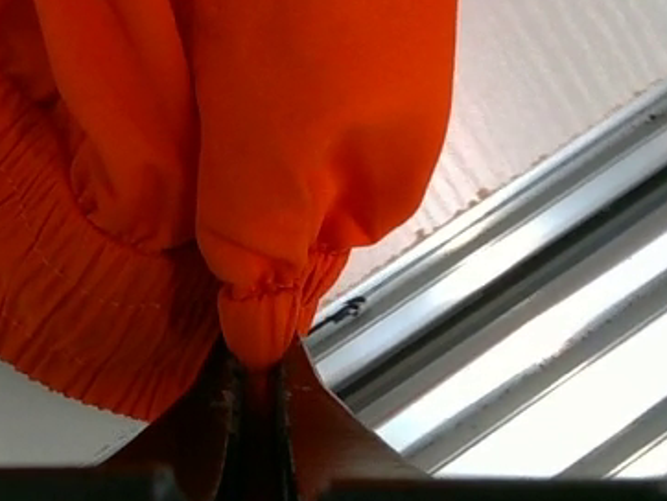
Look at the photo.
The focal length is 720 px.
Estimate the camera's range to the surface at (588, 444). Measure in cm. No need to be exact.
The camera is 18 centimeters from the surface at (588, 444).
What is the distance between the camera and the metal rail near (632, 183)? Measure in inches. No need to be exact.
Roughly 7 inches from the viewpoint.
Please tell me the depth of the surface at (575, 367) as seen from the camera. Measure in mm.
178 millimeters, roughly.
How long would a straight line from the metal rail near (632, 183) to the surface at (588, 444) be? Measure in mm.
Best guess: 64 millimeters.
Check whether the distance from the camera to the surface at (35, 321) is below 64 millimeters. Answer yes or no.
no
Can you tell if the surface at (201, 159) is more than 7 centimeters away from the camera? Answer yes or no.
yes
